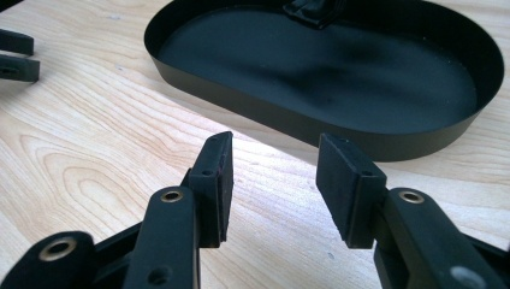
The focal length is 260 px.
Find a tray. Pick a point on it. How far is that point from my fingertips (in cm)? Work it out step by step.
Where the fingertips would meet: pixel (275, 159), depth ≈ 11.2 cm
Tray: pixel (199, 84), depth ≈ 21.0 cm
Forward = object depth - fingertip depth = 21.0 - 11.2 = 9.8 cm
Right of the fingertips ≈ -5.3 cm
Down from the fingertips ≈ -5.4 cm
Total distance = √(forward² + right² + down²) = √(9.8² + (-5.3)² + (-5.4)²) = 12.4 cm
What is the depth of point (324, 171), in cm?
10.2
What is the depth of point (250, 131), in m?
0.200
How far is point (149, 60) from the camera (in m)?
0.277
